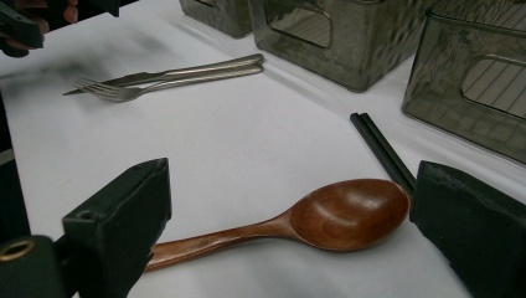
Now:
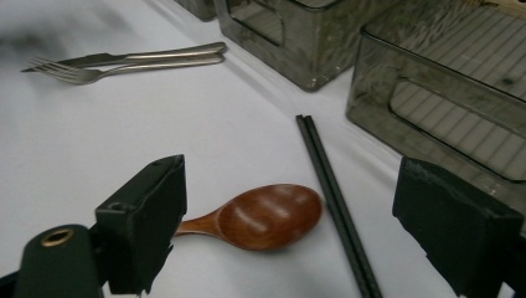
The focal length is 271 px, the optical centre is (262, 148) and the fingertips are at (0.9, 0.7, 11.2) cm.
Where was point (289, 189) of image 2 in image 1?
[366, 183]
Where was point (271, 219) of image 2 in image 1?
[350, 217]
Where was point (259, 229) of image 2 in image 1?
[338, 228]
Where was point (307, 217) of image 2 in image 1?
[391, 213]
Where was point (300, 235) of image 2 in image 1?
[384, 234]
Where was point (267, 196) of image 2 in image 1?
[342, 193]
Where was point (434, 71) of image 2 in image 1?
[523, 41]
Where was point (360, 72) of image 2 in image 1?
[422, 61]
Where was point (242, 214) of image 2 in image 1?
[317, 213]
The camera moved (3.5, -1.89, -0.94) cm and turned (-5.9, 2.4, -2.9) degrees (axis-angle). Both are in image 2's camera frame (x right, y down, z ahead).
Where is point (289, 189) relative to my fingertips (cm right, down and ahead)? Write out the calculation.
In image 1: (366, 183)
Lens distortion: small
With the camera's turn undone = (366, 183) rotated by (5.9, -2.4, 2.9) degrees = (351, 159)
Parallax in x = 351 - 289 = 62 px
Pixels from centre = 351 - 262 = 89 px
Depth = (focal length · move right - pixels from centre · move ahead) / parallax = (271 · 3.5 - 89 · (-0.94)) / 62 = (948.5 - (-83.66)) / 62 = 1032.16 / 62 = 16.6 cm
Right of the camera = (x - centre x) · depth / focal length = (289 - 262) · 16.6 / 271 = 1.7 cm
Down from the camera = (y - centre y) · depth / focal length = (189 - 148) · 16.6 / 271 = 2.5 cm
From the fingertips = (right, down, depth) - fingertips = (1.7, 2.5, 16.6) - (0.9, 0.7, 11.2) = (0.8, 1.8, 5.4) cm
Would closing now pinch that exact spot? no
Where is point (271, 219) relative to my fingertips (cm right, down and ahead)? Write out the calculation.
In image 1: (350, 217)
Lens distortion: small
With the camera's turn undone = (350, 217) rotated by (5.9, -2.4, 2.9) degrees = (333, 191)
Parallax in x = 333 - 271 = 62 px
Pixels from centre = 333 - 262 = 71 px
Depth = (focal length · move right - pixels from centre · move ahead) / parallax = (271 · 3.5 - 71 · (-0.94)) / 62 = (948.5 - (-66.74)) / 62 = 1015.24 / 62 = 16.4 cm
Right of the camera = (x - centre x) · depth / focal length = (271 - 262) · 16.4 / 271 = 0.5 cm
Down from the camera = (y - centre y) · depth / focal length = (219 - 148) · 16.4 / 271 = 4.3 cm
From the fingertips = (right, down, depth) - fingertips = (0.5, 4.3, 16.4) - (0.9, 0.7, 11.2) = (-0.4, 3.6, 5.2) cm
Would closing now pinch that exact spot? no
